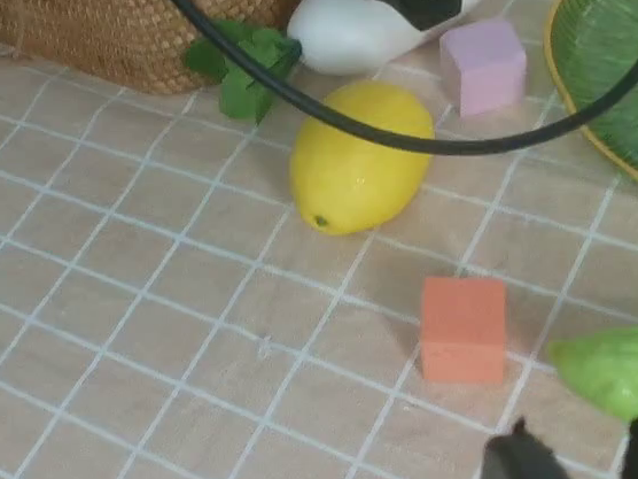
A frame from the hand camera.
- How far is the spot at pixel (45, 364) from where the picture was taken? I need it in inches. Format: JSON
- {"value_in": 20.7}
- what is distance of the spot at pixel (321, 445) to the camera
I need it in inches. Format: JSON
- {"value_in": 18.9}
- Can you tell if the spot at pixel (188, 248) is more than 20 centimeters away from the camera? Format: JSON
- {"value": true}
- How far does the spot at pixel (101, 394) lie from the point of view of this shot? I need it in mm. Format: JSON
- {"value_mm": 510}
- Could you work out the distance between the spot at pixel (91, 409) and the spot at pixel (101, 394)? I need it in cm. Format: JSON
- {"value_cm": 0.9}
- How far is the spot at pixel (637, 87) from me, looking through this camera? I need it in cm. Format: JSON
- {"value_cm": 59.0}
